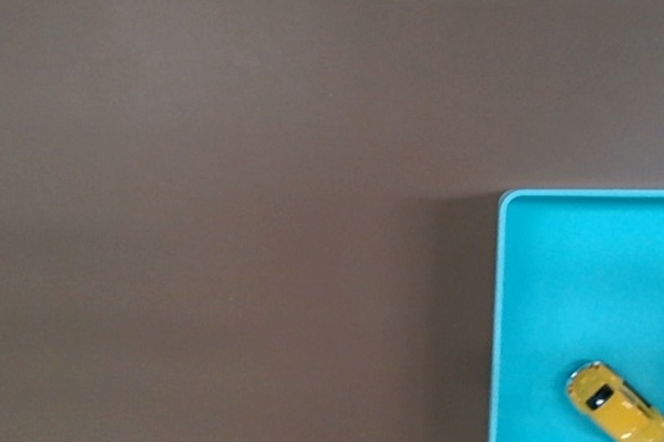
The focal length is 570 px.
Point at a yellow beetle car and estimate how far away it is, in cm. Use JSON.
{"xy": [600, 392], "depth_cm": 49.1}
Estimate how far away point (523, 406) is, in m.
0.535
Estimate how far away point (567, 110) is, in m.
0.466
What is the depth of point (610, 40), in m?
0.450
